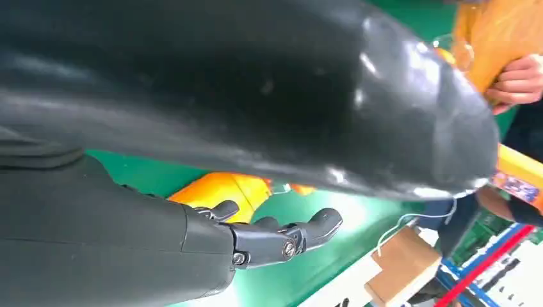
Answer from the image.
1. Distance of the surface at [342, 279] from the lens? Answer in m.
0.767 m
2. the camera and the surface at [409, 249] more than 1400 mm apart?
No
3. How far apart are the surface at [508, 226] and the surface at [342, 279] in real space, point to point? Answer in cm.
238.7 cm
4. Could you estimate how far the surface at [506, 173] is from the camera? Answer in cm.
52.8 cm
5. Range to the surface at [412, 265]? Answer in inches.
30.4 in
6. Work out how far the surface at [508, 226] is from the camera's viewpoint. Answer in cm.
231.3 cm
